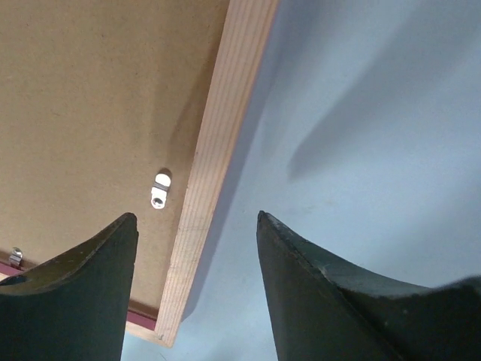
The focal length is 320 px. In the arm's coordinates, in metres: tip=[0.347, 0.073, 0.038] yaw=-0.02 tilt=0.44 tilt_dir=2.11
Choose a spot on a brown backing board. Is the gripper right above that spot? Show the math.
Brown backing board: pixel (41, 94)
Spot straight below the gripper: (198, 215)
Error right in the image ≈ -0.079 m
Error up in the image ≈ 0.049 m
Image right, in the arm's axes = (cos(yaw), sin(yaw)) = (cos(-0.02), sin(-0.02)) = (1.000, -0.020)
Image up, in the arm's axes = (-sin(yaw), cos(yaw)) = (0.020, 1.000)
Move = error right · image right + error up · image up = -0.079 · (1.000, -0.020) + 0.049 · (0.020, 1.000) = (-0.078, 0.051) m
New position = tip + move = (0.347, 0.073) + (-0.078, 0.051) = (0.269, 0.124) m
Distance to move = √((-0.078)² + 0.051²) = 0.093 m
Lined up (within 0.02 m)? 0.093 ≥ 0.02, so no
